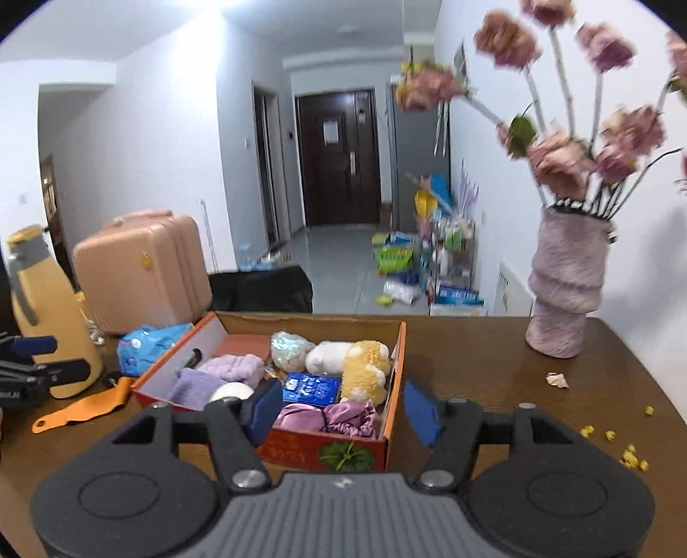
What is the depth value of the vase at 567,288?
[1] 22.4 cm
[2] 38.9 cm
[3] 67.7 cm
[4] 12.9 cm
[2] 38.9 cm
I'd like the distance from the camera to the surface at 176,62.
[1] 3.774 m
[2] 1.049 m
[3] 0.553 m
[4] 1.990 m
[4] 1.990 m
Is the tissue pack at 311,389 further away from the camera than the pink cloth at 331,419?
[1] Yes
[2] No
[1] Yes
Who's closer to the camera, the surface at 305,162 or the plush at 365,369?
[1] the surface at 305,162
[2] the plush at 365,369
[2] the plush at 365,369
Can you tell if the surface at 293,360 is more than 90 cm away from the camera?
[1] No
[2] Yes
[1] No
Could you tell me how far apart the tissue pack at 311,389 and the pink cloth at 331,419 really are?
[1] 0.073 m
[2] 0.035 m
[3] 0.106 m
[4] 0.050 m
[1] 0.073 m
